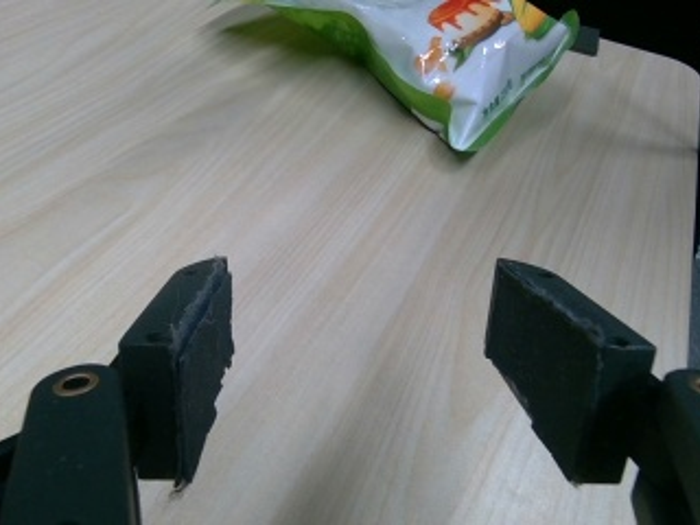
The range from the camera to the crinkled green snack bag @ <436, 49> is 25 cm.
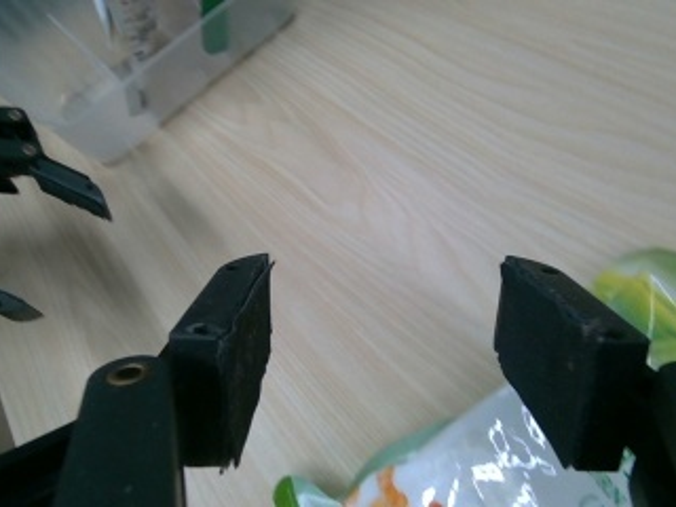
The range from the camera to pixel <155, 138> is 37 cm.
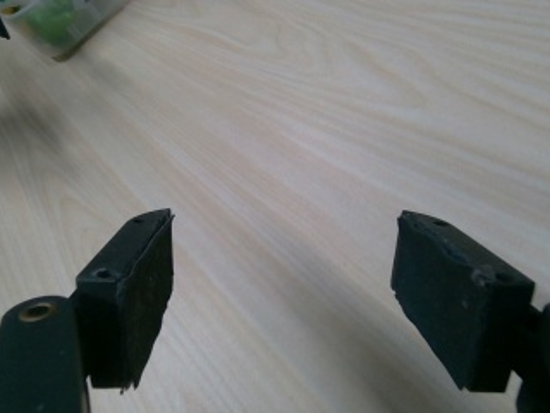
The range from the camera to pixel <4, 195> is 26 cm.
